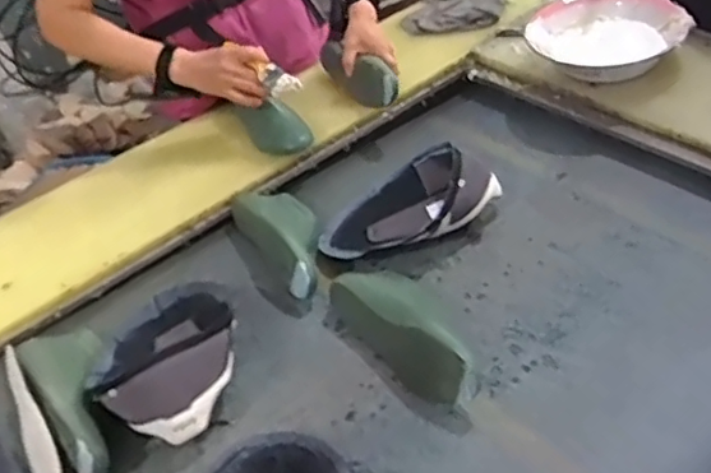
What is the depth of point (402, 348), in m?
0.787
